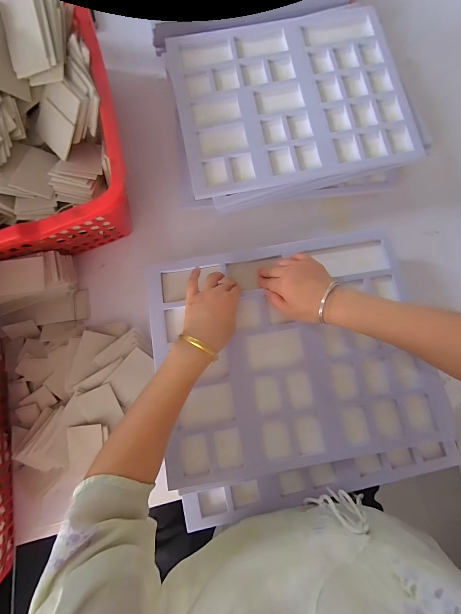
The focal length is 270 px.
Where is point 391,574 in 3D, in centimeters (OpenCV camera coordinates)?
(12.7, 21.1, 21.7)

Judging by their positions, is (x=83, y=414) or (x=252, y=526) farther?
(x=83, y=414)

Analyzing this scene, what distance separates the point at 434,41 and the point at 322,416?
1099 millimetres

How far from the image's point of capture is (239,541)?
0.35 m

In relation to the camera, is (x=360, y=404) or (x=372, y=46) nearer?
(x=360, y=404)

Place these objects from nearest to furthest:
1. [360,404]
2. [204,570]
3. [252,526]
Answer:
[204,570] < [252,526] < [360,404]

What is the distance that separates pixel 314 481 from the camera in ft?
1.37

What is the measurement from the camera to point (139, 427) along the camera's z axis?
1.015 ft

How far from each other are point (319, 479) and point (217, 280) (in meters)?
0.34

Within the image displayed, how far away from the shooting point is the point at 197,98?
520 mm

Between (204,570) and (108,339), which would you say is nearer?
(204,570)

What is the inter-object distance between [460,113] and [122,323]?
1.08m

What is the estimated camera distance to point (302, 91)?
52.3cm

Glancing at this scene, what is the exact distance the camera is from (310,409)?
420 millimetres

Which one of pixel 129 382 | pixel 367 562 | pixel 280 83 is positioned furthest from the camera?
pixel 280 83

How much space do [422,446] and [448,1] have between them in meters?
1.11

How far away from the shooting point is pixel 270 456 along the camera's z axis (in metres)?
0.40

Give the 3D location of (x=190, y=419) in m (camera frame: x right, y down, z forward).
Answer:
(-0.060, 0.171, 0.414)

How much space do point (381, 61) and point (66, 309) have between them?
0.77m

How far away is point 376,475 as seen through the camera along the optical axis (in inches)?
16.50

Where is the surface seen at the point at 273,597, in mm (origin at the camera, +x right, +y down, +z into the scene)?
(36, 243, 228)

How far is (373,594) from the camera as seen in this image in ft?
0.67

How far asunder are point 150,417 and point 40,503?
1.046ft
